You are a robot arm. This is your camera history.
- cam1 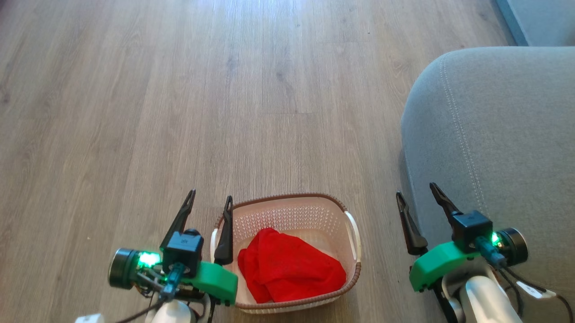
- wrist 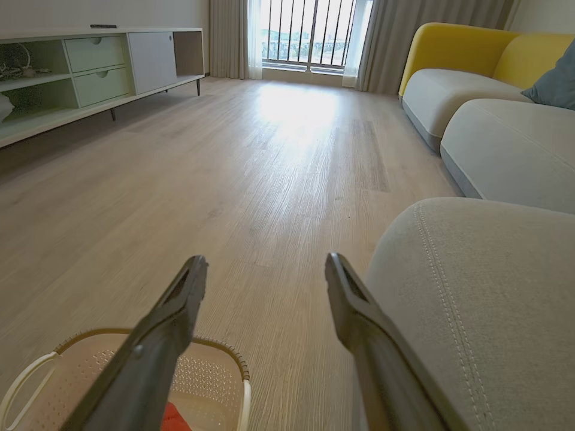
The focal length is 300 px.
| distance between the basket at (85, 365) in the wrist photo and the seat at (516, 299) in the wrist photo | 0.563 meters |
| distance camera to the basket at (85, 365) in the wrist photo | 0.425 meters |
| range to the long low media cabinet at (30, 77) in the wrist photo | 1.092 meters |
